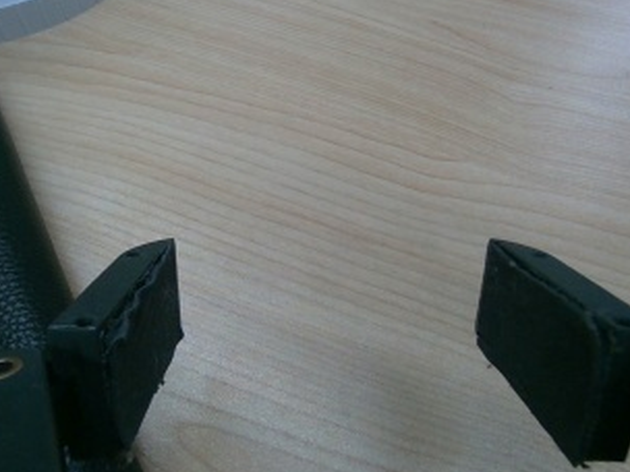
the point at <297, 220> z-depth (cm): 15.7
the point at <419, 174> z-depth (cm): 17.4
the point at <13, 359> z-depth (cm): 6.3
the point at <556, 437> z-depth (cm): 7.5
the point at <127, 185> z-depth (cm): 16.1
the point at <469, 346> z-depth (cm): 13.6
